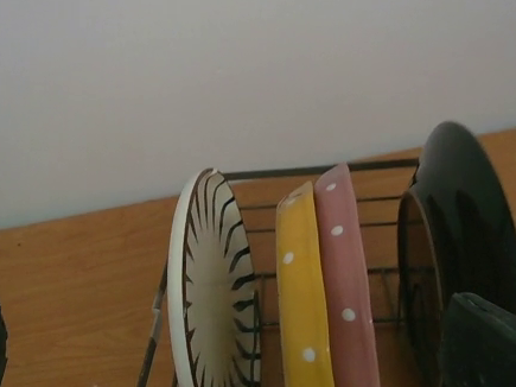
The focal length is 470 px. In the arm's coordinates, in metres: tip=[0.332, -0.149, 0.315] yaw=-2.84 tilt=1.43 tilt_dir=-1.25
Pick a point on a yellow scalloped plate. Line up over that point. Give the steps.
Yellow scalloped plate: pixel (307, 368)
Spot straight below the gripper: below the image
Gap right in the image ≈ 0.022 m
Gap up in the image ≈ 0.075 m
Image right, in the arm's axes = (cos(yaw), sin(yaw)) = (cos(-2.84), sin(-2.84)) = (-0.955, -0.297)
Image up, in the arm's axes = (-sin(yaw), cos(yaw)) = (0.297, -0.955)
Move = gap right × image right + gap up × image up = 0.022 × (-0.955, -0.297) + 0.075 × (0.297, -0.955) = (0.001, -0.078) m
Goal = tip + move = (0.332, -0.149) + (0.001, -0.078) = (0.333, -0.227) m
Length of the move = √(0.001² + (-0.078)²) = 0.078 m
Lined up to begin with (within 0.02 m)? 0.078 ≥ 0.02, so no
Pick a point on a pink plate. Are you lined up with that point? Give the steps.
Pink plate: pixel (342, 252)
Spot straight below the gripper: below the image
Gap right in the image ≈ 0.051 m
Gap up in the image ≈ 0.126 m
Image right, in the arm's axes = (cos(yaw), sin(yaw)) = (cos(-2.84), sin(-2.84)) = (-0.955, -0.297)
Image up, in the arm's axes = (-sin(yaw), cos(yaw)) = (0.297, -0.955)
Move = gap right × image right + gap up × image up = 0.051 × (-0.955, -0.297) + 0.126 × (0.297, -0.955) = (-0.011, -0.135) m
Goal = tip + move = (0.332, -0.149) + (-0.011, -0.135) = (0.321, -0.284) m
Length of the move = √((-0.011)² + (-0.135)²) = 0.135 m
Lined up (within 0.02 m)? 0.135 ≥ 0.02, so no
